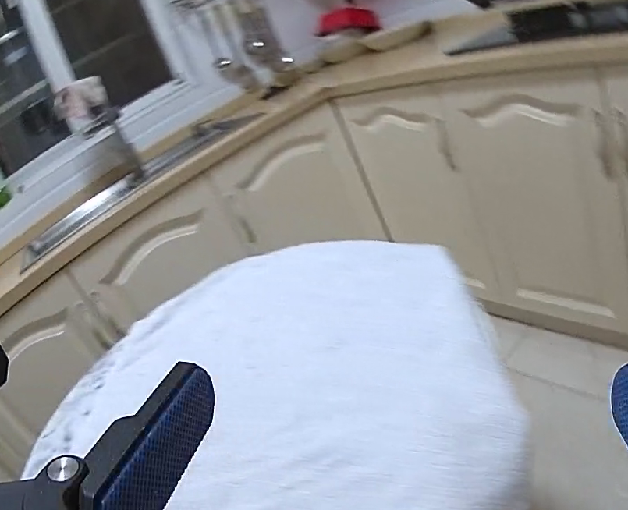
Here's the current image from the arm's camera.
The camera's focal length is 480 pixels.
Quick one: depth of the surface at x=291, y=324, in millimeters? Somewhere near 501 mm.
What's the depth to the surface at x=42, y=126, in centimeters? Maybe 148.3 cm.
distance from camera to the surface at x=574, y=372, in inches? 41.3 in, roughly.
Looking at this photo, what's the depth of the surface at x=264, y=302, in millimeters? Somewhere near 565 mm.
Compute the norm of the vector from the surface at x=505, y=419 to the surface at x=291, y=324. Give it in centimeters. I'd say 26.5 cm.
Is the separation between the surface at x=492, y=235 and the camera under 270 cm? Yes.
